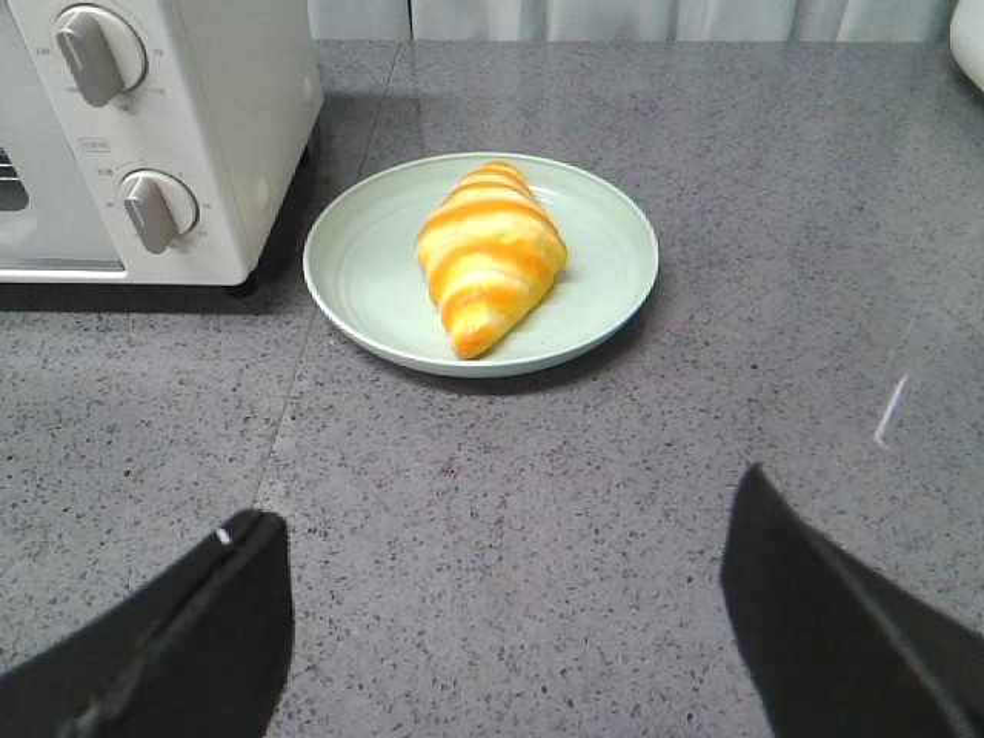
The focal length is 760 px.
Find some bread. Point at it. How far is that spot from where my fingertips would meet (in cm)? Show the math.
Where the fingertips would meet: at (506, 558), depth ≈ 11.7 cm
Bread: at (489, 246), depth ≈ 39.3 cm
Forward = object depth - fingertip depth = 39.3 - 11.7 = 27.6 cm
Right of the fingertips ≈ -0.2 cm
Down from the fingertips ≈ -8.6 cm
Straight-line distance = sqrt(forward^2 + right^2 + down^2) = sqrt(27.6^2 + (-0.2)^2 + (-8.6)^2) = 28.9 cm
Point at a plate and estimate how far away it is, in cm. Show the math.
Position in the image: (363, 275)
Opposite edges: (303, 265), (657, 265)
Size in the image = 657 - 303 = 354 px
Physical size ≈ 19.2 cm
Distance = focal length * physical size / size in the image = 760 * 19.2 / 354 = 41.2 cm
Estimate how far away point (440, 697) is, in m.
0.27
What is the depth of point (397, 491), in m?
0.34
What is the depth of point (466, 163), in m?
0.49
